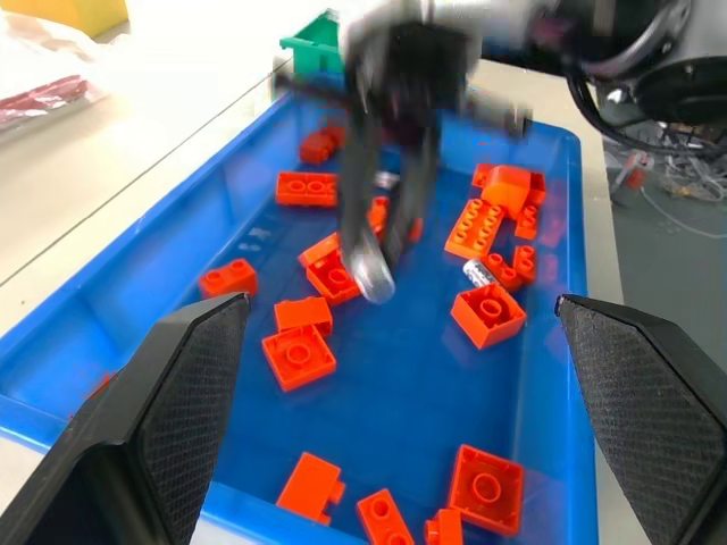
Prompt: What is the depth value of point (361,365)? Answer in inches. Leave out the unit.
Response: 9.6

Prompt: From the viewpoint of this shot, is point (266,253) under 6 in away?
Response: no

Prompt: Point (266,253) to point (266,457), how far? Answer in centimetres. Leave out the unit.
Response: 13.6

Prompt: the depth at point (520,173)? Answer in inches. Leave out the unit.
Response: 13.8

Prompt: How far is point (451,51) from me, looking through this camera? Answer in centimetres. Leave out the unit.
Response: 18.3

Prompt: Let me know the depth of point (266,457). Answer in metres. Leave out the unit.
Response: 0.203

